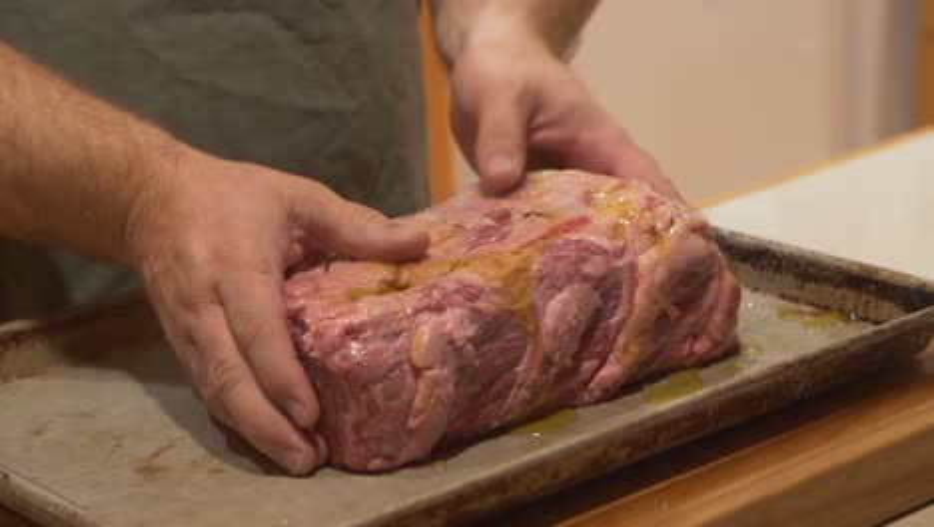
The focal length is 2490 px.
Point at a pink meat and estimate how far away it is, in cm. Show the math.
Location: (509, 316)
Opposite edges: (310, 376), (717, 252)
Apparent size = √((717 − 310)² + (376 − 252)²) = 425 px
Physical size ≈ 23.0 cm
Distance = focal length × physical size ÷ apparent size = 2490 × 23.0 ÷ 425 = 134.8 cm
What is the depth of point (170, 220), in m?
1.324
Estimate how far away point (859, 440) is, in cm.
129.1
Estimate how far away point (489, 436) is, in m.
1.334
